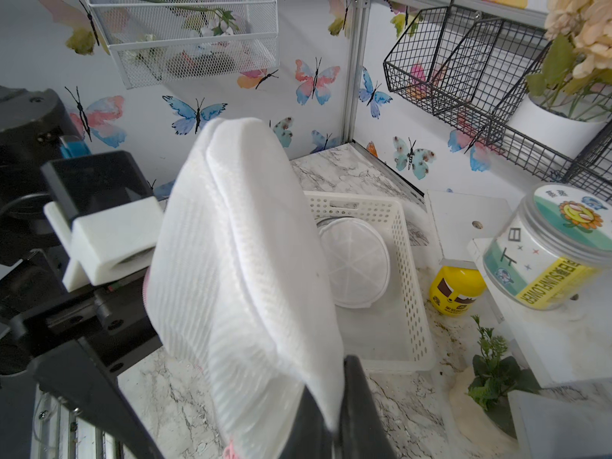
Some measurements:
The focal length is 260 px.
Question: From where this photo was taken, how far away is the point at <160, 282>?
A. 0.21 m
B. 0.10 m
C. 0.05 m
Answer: B

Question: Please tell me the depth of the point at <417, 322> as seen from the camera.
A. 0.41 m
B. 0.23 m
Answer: A

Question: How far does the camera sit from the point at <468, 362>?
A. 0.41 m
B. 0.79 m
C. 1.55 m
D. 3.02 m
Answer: A

